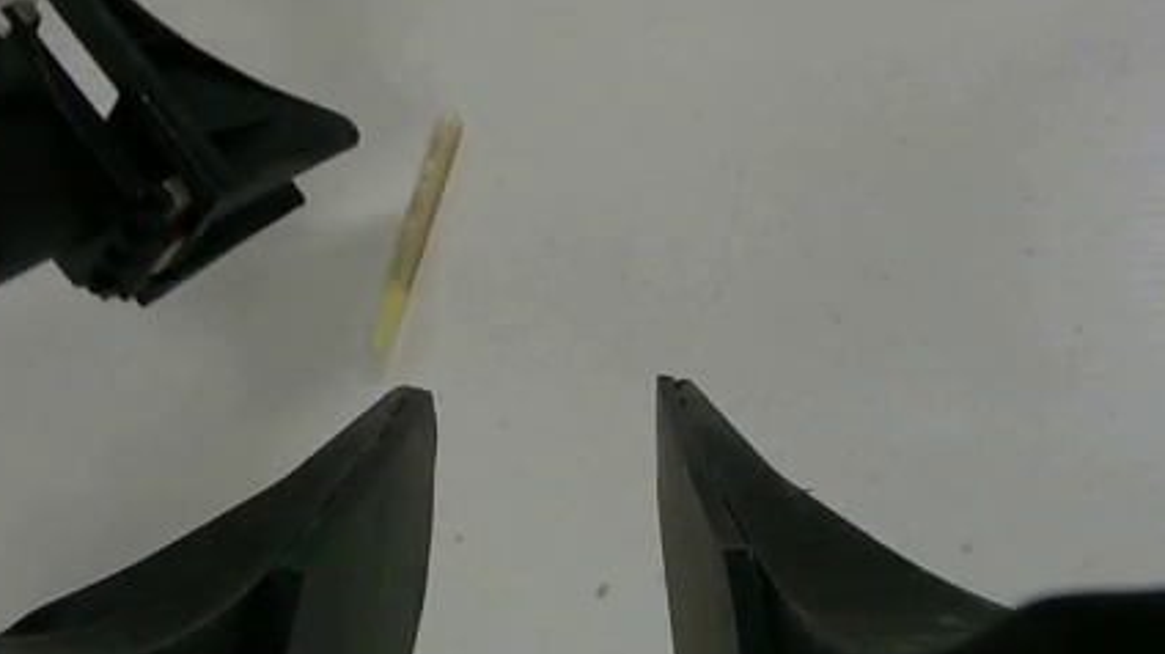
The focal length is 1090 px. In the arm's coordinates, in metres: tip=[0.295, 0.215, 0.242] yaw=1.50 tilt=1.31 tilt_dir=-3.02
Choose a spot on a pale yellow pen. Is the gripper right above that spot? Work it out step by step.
Pale yellow pen: pixel (446, 141)
Where the gripper would land: (995, 552)
Offset right in the image ~ -0.208 m
Offset up in the image ~ 0.193 m
Image right, in the arm's axes = (cos(yaw), sin(yaw)) = (cos(1.50), sin(1.50)) = (0.071, 0.997)
Image up, in the arm's axes = (-sin(yaw), cos(yaw)) = (-0.997, 0.071)
Move = offset right * image right + offset up * image up = -0.208 * (0.071, 0.997) + 0.193 * (-0.997, 0.071) = (-0.207, -0.194) m
Target = tip + move = (0.295, 0.215) + (-0.207, -0.194) = (0.088, 0.021) m
Length of the move = sqrt((-0.207)**2 + (-0.194)**2) = 0.284 m
Lined up (within 0.02 m)? 0.284 >= 0.02, so no
